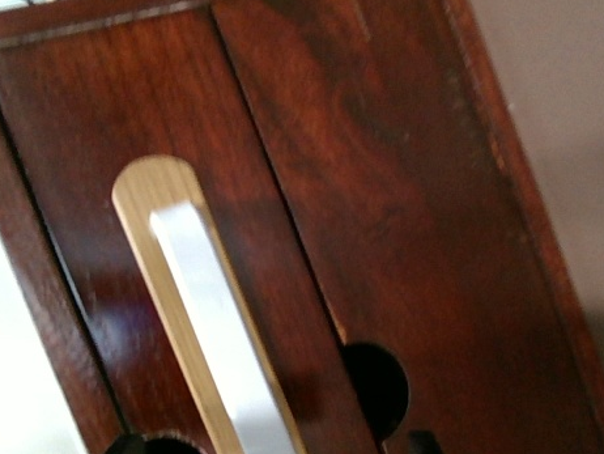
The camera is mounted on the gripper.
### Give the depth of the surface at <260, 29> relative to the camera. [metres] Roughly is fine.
Approximately 0.20 metres

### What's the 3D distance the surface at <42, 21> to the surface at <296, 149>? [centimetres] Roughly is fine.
Approximately 10 centimetres

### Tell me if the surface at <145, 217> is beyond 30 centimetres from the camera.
No

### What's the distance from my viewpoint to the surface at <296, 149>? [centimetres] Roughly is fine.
Approximately 20 centimetres

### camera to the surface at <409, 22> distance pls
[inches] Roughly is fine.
Approximately 9 inches

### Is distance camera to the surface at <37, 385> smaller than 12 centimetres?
No

